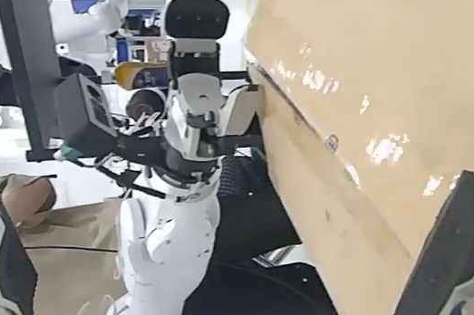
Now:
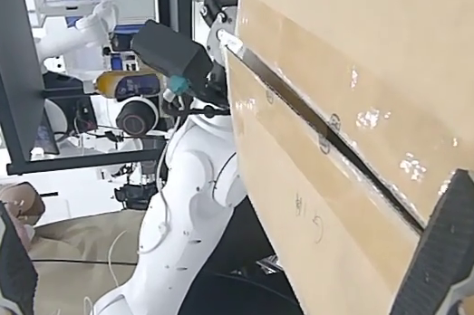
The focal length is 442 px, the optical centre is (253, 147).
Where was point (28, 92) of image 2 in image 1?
[46, 80]
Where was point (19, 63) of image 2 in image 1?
[39, 51]
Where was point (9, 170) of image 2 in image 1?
[28, 157]
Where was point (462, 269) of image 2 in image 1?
on the gripper
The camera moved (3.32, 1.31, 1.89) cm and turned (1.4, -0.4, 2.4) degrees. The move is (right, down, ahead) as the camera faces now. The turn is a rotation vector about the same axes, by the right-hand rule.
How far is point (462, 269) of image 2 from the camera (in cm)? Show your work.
In image 1: it moves with the camera, so can't triangulate
Depth by eye ≈ 8.2 cm
